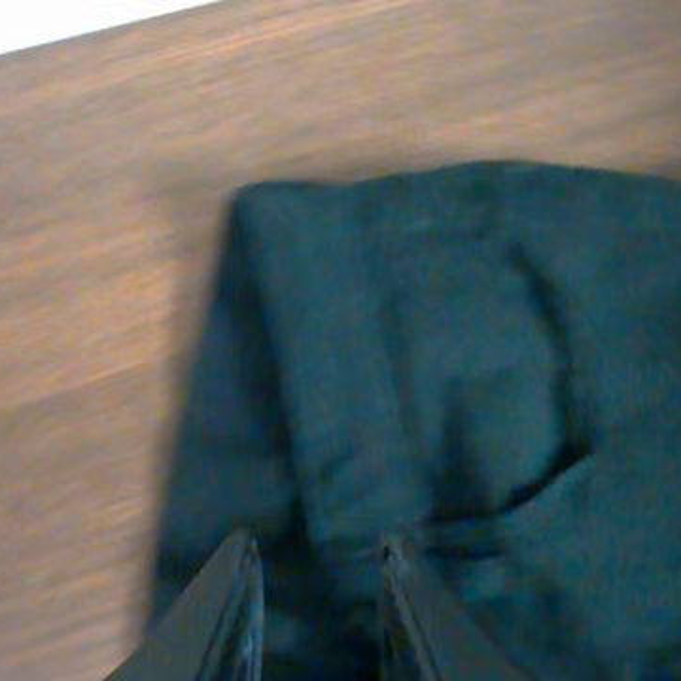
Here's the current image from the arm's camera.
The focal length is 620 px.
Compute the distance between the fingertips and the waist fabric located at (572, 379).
19.0 centimeters.
